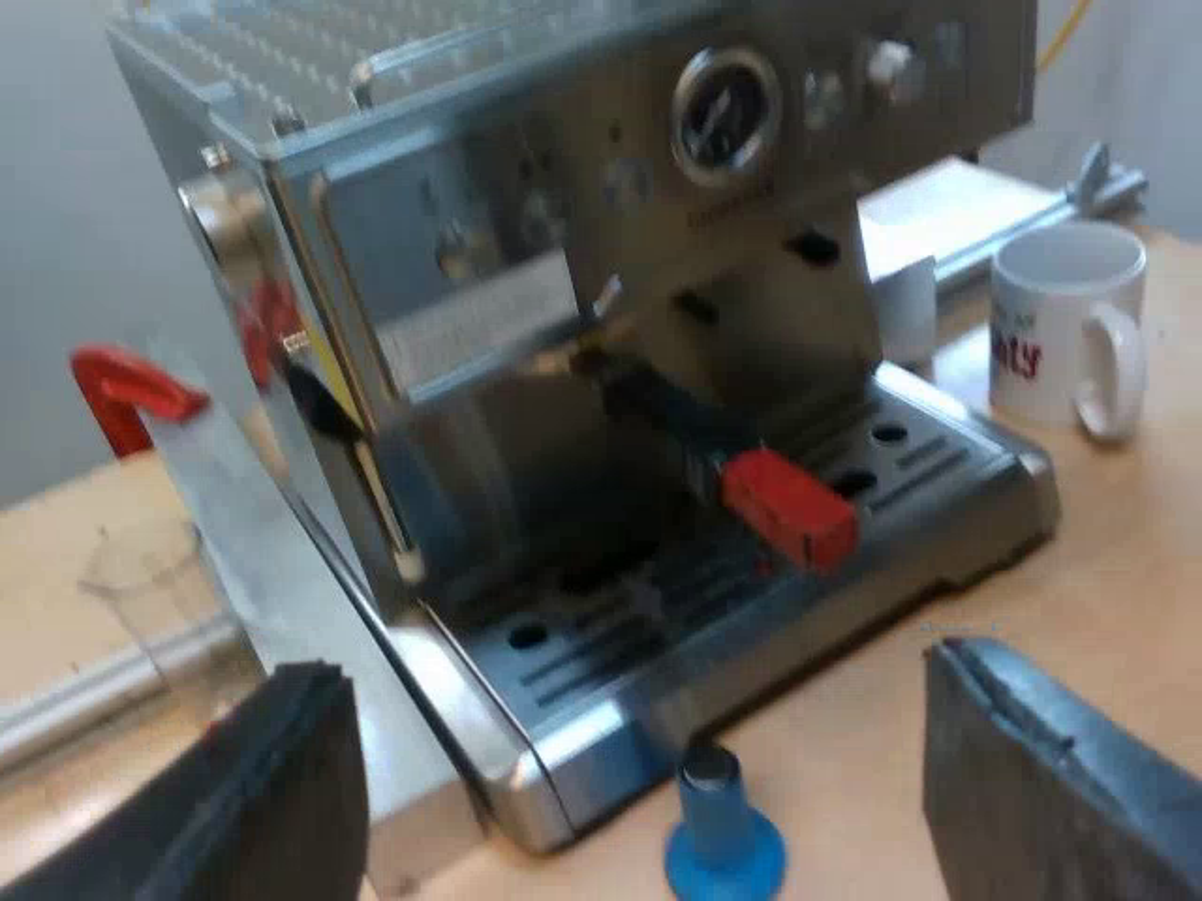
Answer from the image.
1. The white mug at (1071, 329) to the steel espresso machine at (566, 226), how far? Tell me briefly.
Around 36.2 centimeters.
2. How broad is the white mug? Tell me briefly.
roughly 8.9 centimeters
3. Depth comparison between the steel espresso machine and the drip tray: which is farther? Answer in a sentence.
It would be the drip tray.
4. How far apart are the red clamp at (132, 383) and the drip tray at (940, 470) in real space, point to point? Tell me briefly.
roughly 52.7 centimeters
